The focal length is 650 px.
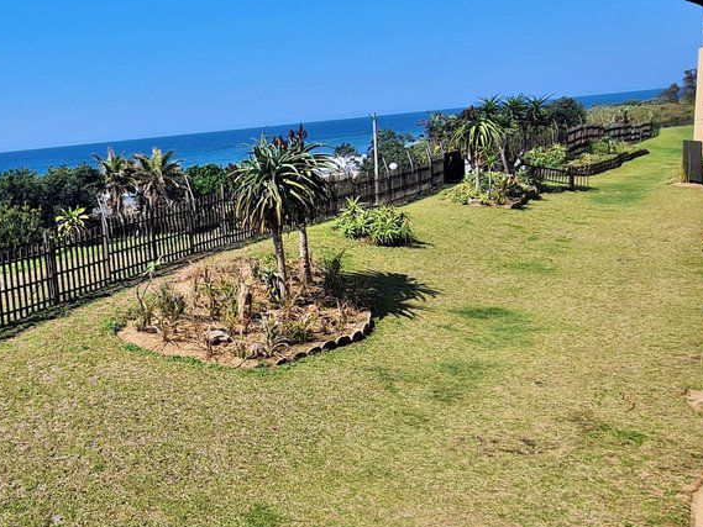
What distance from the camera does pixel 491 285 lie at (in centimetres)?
1537

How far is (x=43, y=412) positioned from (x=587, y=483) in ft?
23.3

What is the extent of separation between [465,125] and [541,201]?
4.28 m

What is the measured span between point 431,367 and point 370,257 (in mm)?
5972

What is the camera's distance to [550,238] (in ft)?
64.5

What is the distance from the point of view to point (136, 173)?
32323mm

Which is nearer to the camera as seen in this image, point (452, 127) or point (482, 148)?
point (482, 148)

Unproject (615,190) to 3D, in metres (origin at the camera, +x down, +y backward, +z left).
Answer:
(-3.18, -27.71, -11.54)

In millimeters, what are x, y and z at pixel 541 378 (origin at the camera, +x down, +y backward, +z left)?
(1836, -10298, -3047)

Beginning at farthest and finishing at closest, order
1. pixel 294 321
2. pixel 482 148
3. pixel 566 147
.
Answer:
1. pixel 566 147
2. pixel 482 148
3. pixel 294 321

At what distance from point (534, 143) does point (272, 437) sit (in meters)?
26.8

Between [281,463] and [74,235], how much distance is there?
883cm

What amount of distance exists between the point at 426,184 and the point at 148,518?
21.5 metres

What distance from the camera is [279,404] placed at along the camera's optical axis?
31.4ft

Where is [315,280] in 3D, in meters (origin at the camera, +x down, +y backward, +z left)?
(0.37, -14.15, 0.77)

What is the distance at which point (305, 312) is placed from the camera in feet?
40.7

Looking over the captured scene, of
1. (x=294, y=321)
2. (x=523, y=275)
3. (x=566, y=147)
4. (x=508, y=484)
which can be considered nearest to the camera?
(x=508, y=484)

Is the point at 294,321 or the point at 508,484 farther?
the point at 294,321

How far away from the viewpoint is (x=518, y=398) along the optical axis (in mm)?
9619

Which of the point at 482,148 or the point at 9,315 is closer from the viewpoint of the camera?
the point at 9,315

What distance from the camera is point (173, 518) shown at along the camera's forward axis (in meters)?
6.88

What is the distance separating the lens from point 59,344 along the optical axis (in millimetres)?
11415

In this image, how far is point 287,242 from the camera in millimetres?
17224
